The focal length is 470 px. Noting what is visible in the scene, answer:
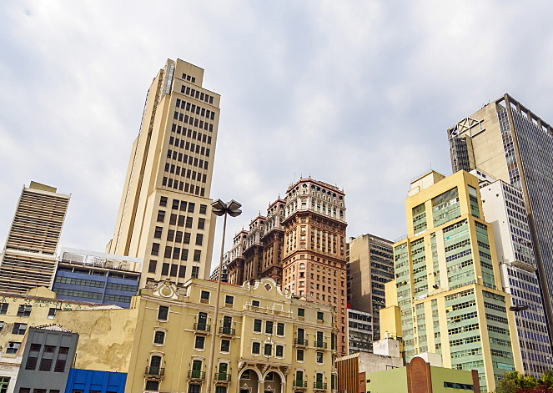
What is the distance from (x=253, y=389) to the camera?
54.8 metres

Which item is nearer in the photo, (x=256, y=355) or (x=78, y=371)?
(x=78, y=371)

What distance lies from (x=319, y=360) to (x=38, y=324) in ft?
115

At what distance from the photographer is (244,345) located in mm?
55254

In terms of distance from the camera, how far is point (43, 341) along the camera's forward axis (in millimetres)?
47231

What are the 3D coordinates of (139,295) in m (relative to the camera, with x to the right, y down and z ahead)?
(-15.26, 11.45, 53.67)

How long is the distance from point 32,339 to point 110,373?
314 inches

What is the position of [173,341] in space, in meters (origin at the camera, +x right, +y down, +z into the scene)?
(-11.42, 16.56, 52.81)

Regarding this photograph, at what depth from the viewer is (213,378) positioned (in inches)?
2060

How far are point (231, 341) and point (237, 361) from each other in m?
2.53

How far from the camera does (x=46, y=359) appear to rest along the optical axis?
153ft

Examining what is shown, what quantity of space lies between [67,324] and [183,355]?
1295cm

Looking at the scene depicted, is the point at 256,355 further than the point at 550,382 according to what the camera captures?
Yes

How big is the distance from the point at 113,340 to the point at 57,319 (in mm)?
7604

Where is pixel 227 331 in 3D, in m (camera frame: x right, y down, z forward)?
(-5.82, 16.49, 55.95)

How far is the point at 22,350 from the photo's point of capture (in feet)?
153

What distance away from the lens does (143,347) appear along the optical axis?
50.9 metres

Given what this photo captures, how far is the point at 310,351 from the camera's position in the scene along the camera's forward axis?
59547 millimetres

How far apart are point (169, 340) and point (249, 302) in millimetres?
10824

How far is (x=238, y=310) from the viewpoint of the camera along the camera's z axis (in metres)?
57.5

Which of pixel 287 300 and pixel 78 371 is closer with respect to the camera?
pixel 78 371
